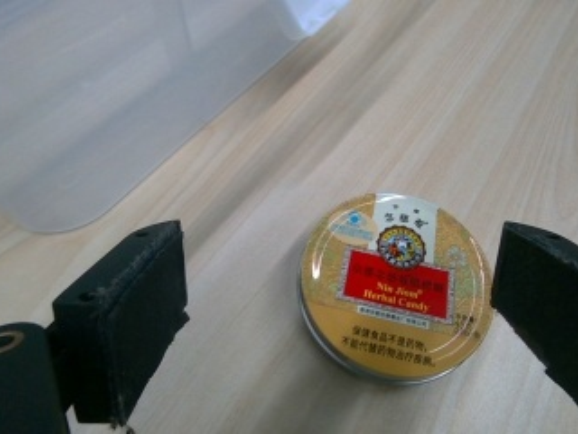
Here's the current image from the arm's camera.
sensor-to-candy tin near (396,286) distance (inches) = 5.4
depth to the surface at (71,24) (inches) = 9.6
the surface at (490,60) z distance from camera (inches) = 9.2
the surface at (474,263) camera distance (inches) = 5.6
